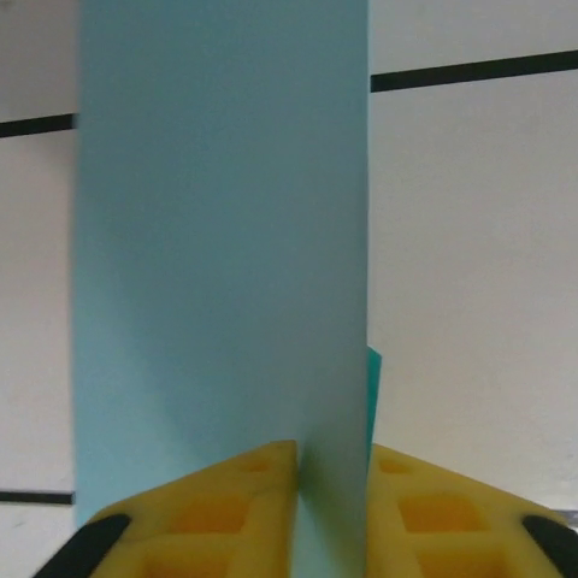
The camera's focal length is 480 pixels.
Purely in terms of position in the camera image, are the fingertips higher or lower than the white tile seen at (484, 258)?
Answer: lower
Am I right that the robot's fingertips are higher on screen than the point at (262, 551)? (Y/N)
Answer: Y
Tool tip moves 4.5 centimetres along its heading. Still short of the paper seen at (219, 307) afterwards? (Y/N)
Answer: N
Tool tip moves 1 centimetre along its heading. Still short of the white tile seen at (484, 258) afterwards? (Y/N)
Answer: Y
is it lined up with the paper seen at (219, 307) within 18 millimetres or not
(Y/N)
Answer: N
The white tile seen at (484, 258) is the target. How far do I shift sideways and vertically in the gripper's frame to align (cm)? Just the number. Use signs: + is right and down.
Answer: (3.6, -3.2)
